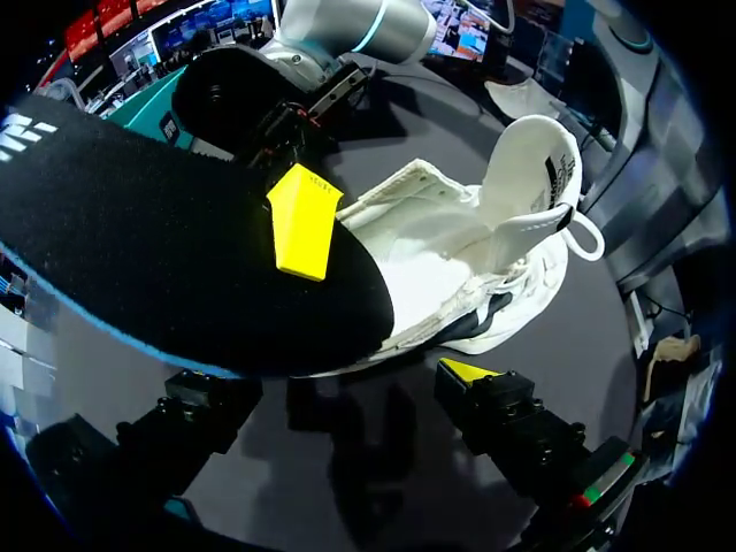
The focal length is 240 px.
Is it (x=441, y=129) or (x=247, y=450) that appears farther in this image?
(x=441, y=129)

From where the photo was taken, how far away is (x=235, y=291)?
0.201ft

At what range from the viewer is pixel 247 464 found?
14.4 cm

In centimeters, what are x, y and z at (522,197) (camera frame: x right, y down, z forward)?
(8.4, -4.0, 10.1)

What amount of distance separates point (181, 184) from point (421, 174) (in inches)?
4.03

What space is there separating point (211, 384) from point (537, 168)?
154mm

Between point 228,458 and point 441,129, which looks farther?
point 441,129

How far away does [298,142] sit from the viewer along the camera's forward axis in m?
0.097

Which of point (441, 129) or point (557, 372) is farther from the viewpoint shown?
point (441, 129)

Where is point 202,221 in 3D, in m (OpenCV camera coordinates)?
(-0.046, -0.016, 0.059)

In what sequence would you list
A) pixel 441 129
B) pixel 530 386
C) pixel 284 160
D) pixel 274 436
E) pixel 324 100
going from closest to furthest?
pixel 530 386 → pixel 284 160 → pixel 324 100 → pixel 274 436 → pixel 441 129

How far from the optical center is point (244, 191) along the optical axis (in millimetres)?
77

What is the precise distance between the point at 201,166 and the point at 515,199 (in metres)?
0.143

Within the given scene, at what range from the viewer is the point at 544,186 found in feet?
0.275

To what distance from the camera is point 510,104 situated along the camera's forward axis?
124.3cm

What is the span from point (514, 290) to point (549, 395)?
13.7 cm

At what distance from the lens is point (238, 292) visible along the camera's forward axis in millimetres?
62

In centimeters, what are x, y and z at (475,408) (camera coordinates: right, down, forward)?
(4.1, 4.8, 7.0)

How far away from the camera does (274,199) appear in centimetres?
8.5

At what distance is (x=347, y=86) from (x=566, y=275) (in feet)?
0.997

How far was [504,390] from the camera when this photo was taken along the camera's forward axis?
6.4 centimetres

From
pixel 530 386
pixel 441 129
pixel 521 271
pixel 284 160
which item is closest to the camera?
pixel 530 386

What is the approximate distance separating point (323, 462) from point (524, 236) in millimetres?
203
